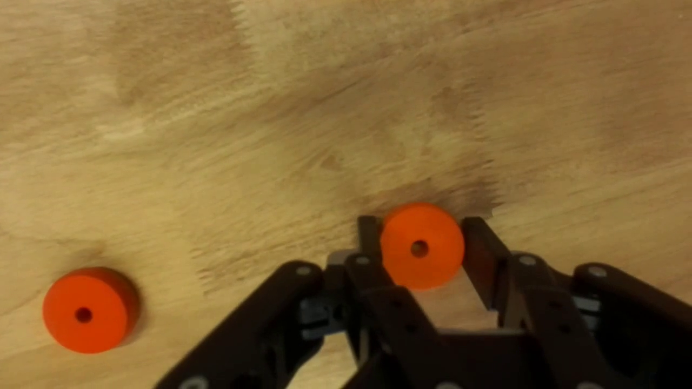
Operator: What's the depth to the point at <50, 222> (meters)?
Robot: That's 0.169m.
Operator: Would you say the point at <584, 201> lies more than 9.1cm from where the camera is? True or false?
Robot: true
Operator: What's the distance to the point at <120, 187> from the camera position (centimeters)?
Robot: The camera is 16.7cm from the point at <120, 187>.
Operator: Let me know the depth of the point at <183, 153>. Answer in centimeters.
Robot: The camera is 16.5cm from the point at <183, 153>.
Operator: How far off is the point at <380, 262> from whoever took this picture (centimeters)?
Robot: Maybe 12.8cm.
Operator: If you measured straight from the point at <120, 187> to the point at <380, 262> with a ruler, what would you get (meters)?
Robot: roughly 0.116m
